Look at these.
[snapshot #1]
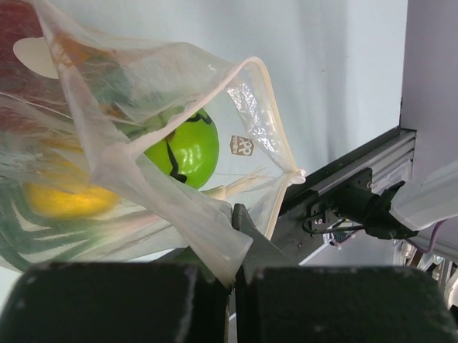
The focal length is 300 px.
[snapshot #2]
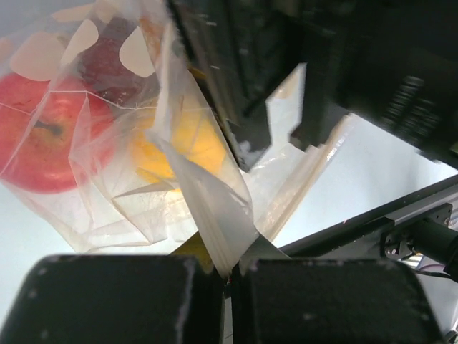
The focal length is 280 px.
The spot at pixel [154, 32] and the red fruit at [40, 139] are 4.8in apart.
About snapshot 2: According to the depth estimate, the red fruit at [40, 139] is 8.4in from the camera.
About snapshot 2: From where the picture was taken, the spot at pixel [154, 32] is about 8.8in away.
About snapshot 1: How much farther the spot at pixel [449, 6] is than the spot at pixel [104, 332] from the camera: 21.5in.
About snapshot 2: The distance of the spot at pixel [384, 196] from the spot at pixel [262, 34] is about 18.2in.
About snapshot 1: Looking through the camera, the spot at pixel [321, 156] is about 20.6in away.
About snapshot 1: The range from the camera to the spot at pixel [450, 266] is 46.5in.
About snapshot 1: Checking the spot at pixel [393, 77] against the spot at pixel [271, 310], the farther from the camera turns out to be the spot at pixel [393, 77].
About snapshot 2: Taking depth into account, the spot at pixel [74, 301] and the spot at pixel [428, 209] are 24.3in apart.
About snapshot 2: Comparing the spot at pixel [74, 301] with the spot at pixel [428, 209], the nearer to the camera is the spot at pixel [74, 301].
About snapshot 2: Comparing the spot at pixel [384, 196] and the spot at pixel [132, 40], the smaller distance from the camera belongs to the spot at pixel [132, 40].
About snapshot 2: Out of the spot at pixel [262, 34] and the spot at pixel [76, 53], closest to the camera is the spot at pixel [262, 34].
